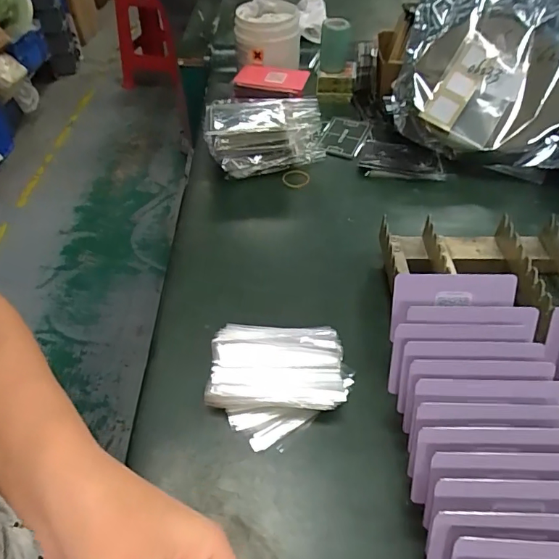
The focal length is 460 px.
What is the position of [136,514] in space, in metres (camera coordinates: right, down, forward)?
(-0.065, 0.107, 0.209)

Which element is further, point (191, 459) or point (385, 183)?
point (385, 183)

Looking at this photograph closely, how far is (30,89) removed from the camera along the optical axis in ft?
6.63

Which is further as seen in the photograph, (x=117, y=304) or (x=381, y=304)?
(x=117, y=304)

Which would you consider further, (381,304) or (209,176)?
(209,176)

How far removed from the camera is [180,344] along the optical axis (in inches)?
15.53

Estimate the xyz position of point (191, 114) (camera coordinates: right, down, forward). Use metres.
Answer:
(-0.158, -0.294, 0.792)

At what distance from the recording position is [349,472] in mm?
325

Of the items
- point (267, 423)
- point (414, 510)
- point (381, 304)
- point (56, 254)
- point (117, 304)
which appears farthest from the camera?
point (56, 254)

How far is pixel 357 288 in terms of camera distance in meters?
0.43

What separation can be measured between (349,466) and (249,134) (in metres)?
0.36

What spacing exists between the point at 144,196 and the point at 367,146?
1265mm

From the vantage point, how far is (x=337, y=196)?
0.53 m

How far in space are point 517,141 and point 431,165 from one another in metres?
0.09

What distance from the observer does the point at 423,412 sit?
0.27 metres

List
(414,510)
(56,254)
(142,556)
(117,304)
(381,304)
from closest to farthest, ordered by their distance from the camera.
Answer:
(142,556)
(414,510)
(381,304)
(117,304)
(56,254)

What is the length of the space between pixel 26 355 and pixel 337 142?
44.9cm

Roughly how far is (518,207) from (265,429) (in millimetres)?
371

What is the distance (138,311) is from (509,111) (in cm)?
113.1

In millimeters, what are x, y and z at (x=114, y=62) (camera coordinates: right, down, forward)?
(-942, -1234, 2512)

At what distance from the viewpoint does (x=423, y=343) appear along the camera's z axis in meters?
0.29

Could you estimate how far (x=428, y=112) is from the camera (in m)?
0.53

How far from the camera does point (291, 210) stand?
51.2cm
